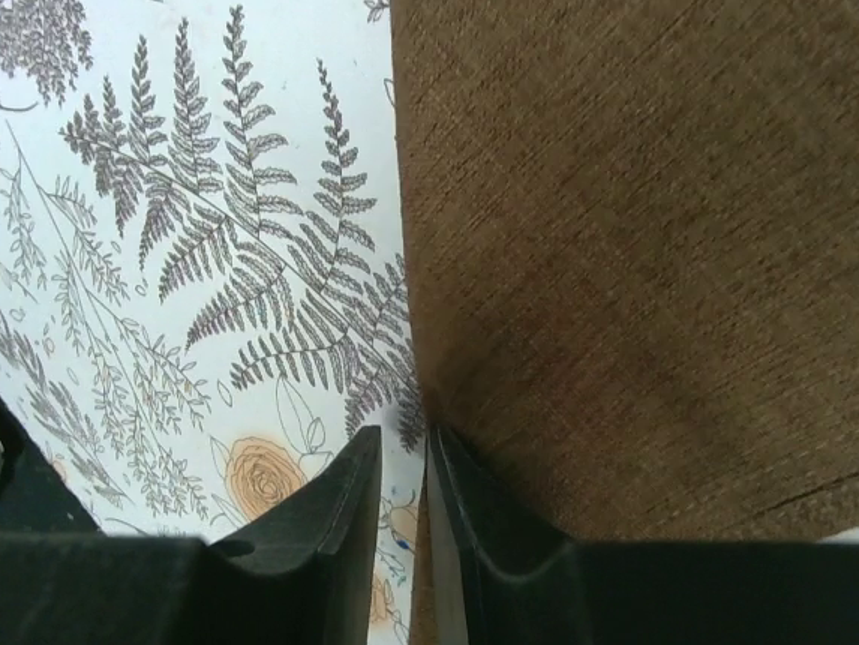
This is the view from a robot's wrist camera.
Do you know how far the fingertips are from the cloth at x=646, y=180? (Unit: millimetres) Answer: Approximately 81 millimetres.
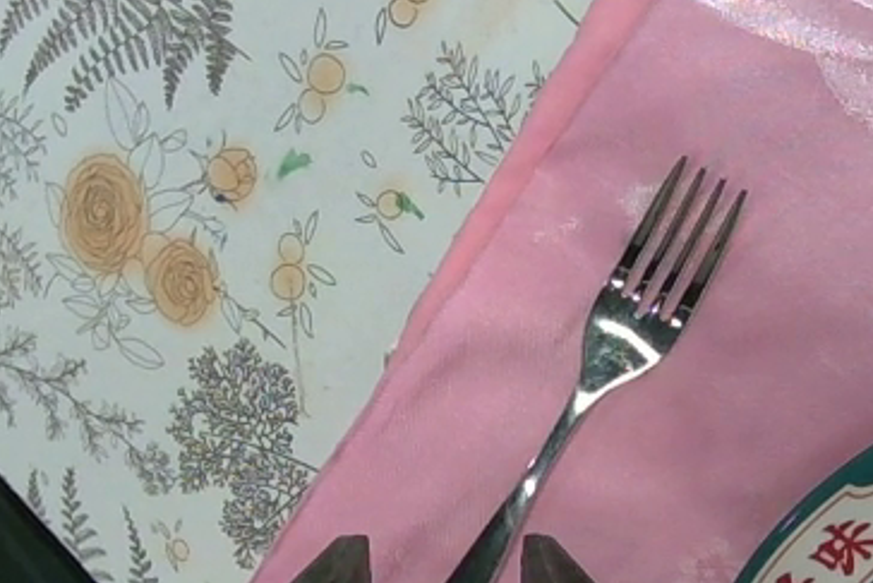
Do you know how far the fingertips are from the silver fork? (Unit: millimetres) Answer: Approximately 109 millimetres.
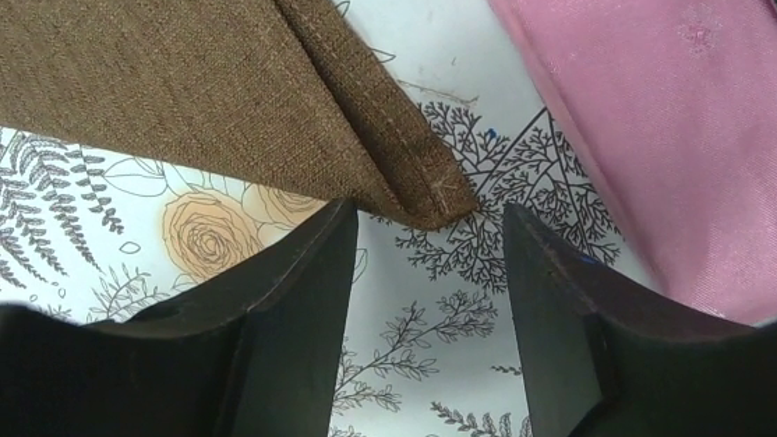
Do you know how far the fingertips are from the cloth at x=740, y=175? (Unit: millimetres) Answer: Approximately 77 millimetres.
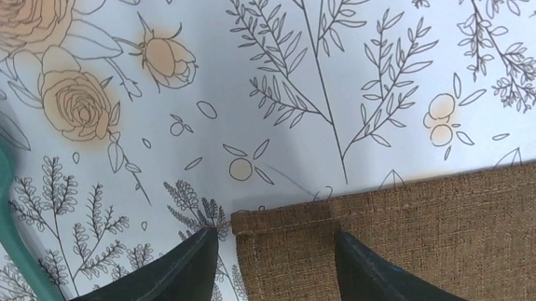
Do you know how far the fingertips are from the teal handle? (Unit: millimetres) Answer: Approximately 106 millimetres.
